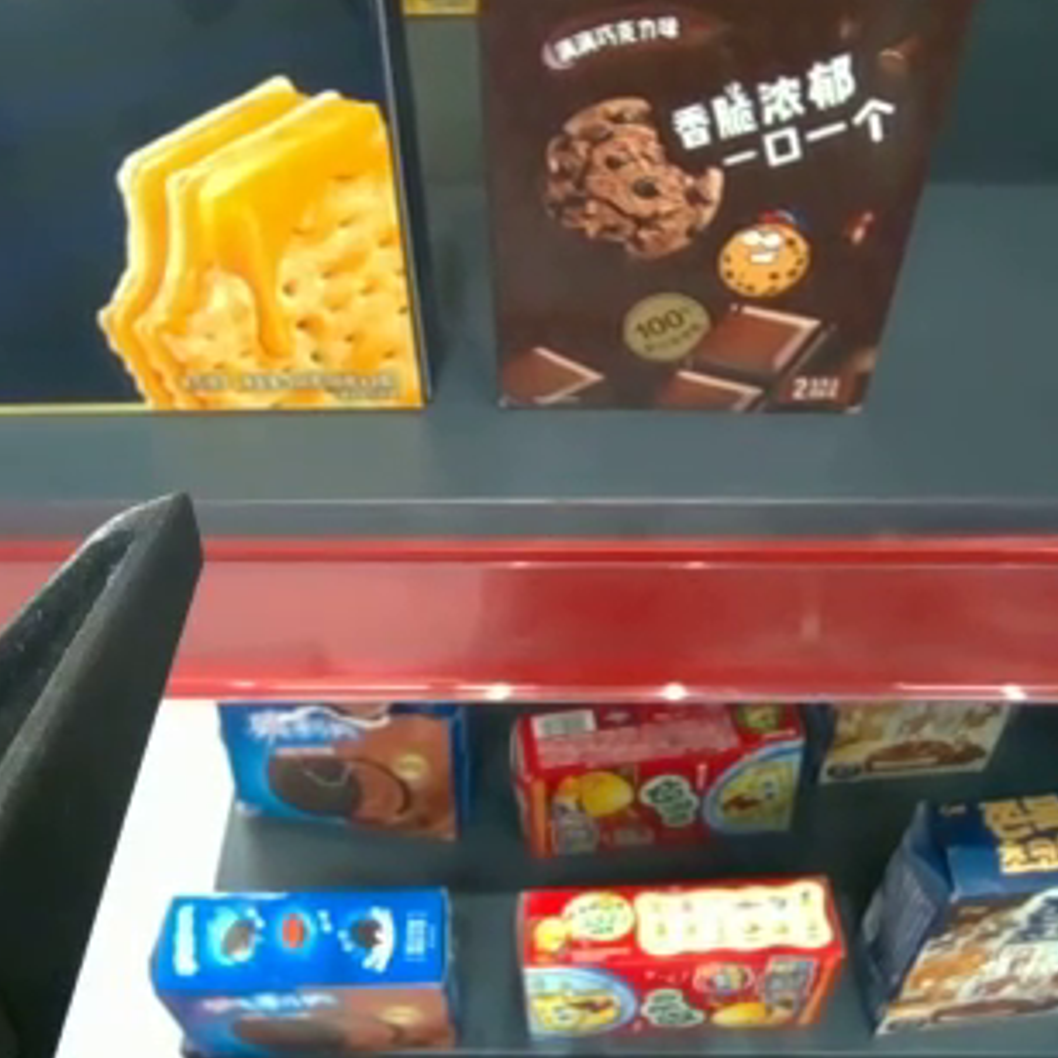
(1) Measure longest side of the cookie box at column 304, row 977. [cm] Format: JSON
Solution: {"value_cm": 14.0}
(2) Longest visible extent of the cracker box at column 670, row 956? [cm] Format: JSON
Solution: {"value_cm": 15.5}
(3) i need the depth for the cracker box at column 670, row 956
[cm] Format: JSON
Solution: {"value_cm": 53.7}
